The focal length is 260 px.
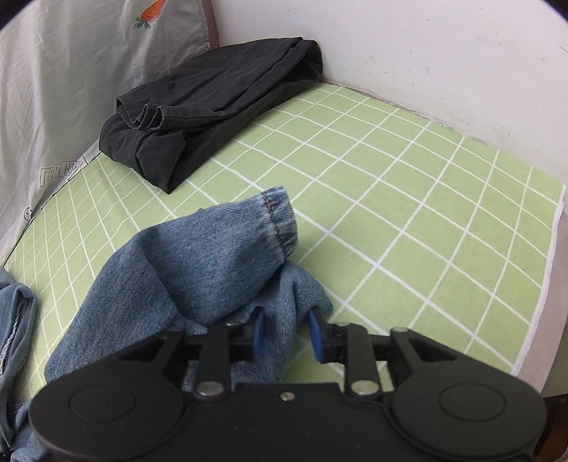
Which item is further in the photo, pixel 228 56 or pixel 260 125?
pixel 228 56

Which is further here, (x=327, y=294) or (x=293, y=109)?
(x=293, y=109)

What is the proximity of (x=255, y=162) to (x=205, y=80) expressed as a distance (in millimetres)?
205

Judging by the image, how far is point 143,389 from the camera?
0.051m

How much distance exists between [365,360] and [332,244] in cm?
13.3

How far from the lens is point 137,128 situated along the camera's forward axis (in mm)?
257

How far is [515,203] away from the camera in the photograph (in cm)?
18.4

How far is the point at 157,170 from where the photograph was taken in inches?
9.40

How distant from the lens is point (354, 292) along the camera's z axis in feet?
0.576

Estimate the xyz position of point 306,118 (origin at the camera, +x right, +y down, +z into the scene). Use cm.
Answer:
(2.1, -15.3, 28.5)

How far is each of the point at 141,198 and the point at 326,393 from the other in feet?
0.958

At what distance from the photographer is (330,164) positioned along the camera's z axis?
0.241 metres

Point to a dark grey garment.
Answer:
[206,107]

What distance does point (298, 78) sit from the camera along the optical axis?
308mm

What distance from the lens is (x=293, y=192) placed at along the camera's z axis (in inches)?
9.05

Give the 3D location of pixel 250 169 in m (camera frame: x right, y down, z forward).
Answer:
(-0.039, -0.079, 0.254)

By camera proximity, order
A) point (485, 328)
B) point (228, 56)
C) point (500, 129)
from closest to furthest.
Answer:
point (485, 328) → point (500, 129) → point (228, 56)

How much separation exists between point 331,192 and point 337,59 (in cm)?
21.9
